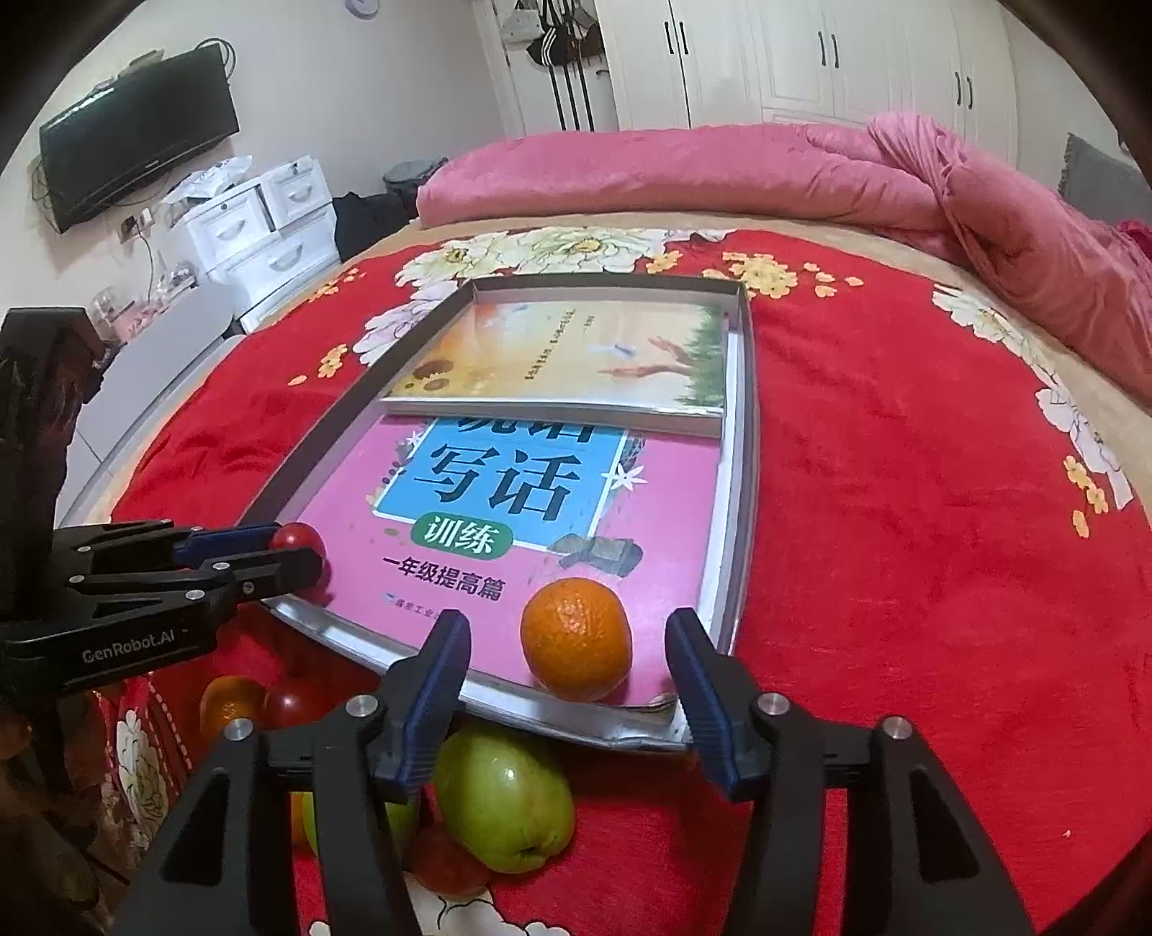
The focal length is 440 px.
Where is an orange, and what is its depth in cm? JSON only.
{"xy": [577, 638], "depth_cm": 11.7}
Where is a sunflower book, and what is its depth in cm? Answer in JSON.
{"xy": [569, 357], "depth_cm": 26.1}
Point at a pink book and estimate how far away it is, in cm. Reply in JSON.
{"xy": [505, 519], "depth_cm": 19.3}
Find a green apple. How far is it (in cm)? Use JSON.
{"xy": [505, 805], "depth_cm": 9.8}
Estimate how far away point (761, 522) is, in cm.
17.2
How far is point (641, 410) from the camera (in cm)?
21.2
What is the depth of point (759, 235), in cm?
36.1
